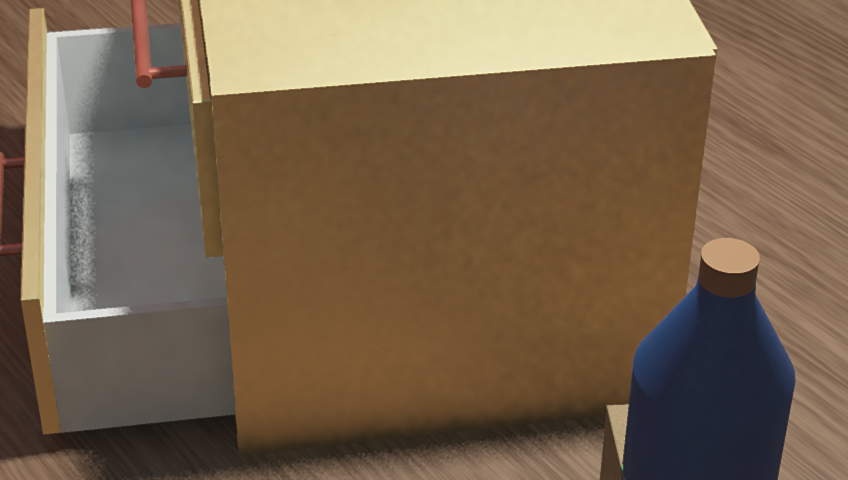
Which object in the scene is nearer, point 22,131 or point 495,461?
point 495,461

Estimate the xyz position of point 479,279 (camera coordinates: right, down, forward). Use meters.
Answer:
(0.037, 0.026, 1.167)

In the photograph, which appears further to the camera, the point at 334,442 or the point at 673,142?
the point at 334,442

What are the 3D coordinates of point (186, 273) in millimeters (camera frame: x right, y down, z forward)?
(-185, 26, 1361)

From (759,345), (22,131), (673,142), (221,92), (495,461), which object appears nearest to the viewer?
(759,345)

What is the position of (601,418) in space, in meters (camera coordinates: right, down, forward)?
(0.128, 0.129, 1.261)

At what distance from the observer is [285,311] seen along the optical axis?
1156mm

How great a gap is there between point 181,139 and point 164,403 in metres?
0.354

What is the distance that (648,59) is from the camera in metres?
1.085

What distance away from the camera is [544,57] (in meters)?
1.086

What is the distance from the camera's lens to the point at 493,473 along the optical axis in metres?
1.215

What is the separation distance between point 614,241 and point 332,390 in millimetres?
220

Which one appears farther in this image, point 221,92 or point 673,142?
point 673,142

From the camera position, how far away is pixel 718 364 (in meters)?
0.912

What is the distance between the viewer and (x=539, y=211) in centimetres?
114.1

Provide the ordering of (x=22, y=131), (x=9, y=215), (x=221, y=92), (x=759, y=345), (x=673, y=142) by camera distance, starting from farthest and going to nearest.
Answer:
1. (x=22, y=131)
2. (x=9, y=215)
3. (x=673, y=142)
4. (x=221, y=92)
5. (x=759, y=345)

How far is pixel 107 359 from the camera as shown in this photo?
118.9 cm

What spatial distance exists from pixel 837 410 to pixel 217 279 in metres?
0.478

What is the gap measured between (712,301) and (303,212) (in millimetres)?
308

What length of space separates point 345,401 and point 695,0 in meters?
0.723

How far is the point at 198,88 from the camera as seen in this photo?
108.8cm

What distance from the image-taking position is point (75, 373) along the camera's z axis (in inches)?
46.91

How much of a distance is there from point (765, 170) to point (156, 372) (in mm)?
592
